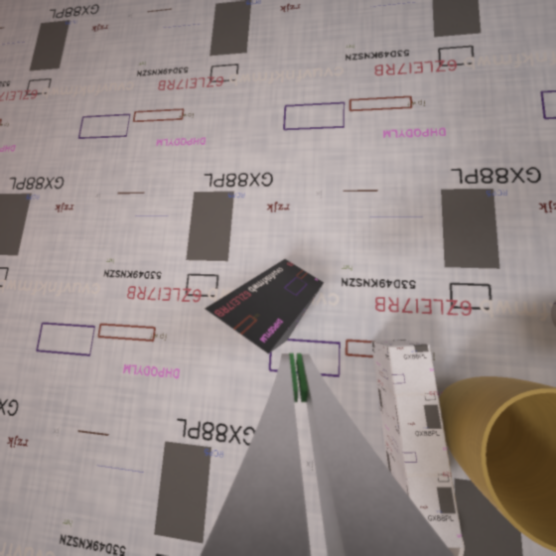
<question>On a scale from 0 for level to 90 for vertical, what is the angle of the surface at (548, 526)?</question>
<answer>89 degrees.</answer>
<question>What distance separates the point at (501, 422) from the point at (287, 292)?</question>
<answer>8 inches.</answer>
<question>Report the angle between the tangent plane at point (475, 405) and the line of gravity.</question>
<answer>2 degrees.</answer>
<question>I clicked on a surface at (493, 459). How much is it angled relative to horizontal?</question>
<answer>70 degrees.</answer>
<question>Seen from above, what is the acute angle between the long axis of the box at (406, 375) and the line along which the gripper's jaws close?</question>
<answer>85 degrees.</answer>
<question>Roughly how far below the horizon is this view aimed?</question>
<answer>78 degrees.</answer>
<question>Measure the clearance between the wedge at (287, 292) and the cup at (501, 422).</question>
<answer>5 inches.</answer>
